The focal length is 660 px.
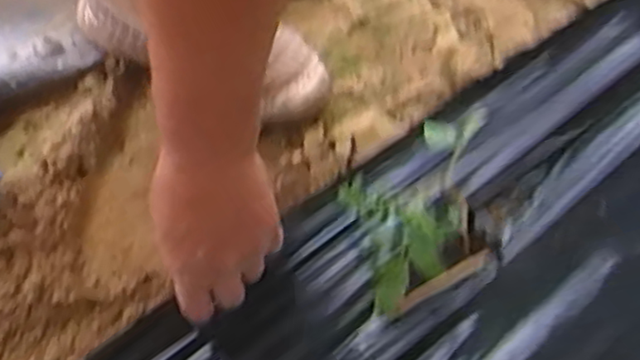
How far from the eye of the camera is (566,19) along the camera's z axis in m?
0.654

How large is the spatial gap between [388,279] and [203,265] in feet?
0.429

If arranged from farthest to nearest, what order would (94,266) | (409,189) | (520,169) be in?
1. (520,169)
2. (94,266)
3. (409,189)

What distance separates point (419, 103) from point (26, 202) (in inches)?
13.21

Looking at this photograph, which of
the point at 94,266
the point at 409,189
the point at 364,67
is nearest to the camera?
the point at 409,189

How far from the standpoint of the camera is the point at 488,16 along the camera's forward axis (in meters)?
0.639

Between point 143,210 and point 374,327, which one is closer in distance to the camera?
point 374,327

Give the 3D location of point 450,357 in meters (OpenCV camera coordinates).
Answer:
(0.089, 0.122, 0.455)

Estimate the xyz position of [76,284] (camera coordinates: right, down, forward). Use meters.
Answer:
(-0.185, 0.080, 0.506)

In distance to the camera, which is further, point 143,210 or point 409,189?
point 143,210

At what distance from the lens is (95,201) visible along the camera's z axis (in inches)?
21.77

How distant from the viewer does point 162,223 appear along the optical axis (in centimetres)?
39.7

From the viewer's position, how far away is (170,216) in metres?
0.394

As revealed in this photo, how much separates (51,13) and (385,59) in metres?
0.320

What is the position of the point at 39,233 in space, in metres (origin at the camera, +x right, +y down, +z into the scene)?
(-0.224, 0.043, 0.530)

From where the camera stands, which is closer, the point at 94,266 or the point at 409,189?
the point at 409,189

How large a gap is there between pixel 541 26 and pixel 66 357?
50.5 cm

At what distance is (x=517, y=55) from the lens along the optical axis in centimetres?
60.3

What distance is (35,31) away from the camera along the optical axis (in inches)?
23.31

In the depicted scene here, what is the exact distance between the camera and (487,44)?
24.27 inches

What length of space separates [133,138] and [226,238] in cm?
22.0

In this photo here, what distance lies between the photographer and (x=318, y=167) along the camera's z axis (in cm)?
55.0

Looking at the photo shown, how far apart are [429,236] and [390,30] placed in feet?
0.854
